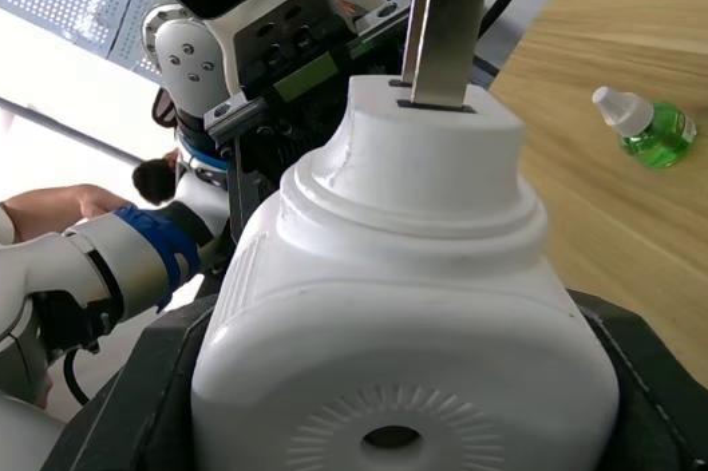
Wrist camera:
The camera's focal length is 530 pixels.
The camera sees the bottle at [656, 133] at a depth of 0.41 m.
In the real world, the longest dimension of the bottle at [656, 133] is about 0.09 m.
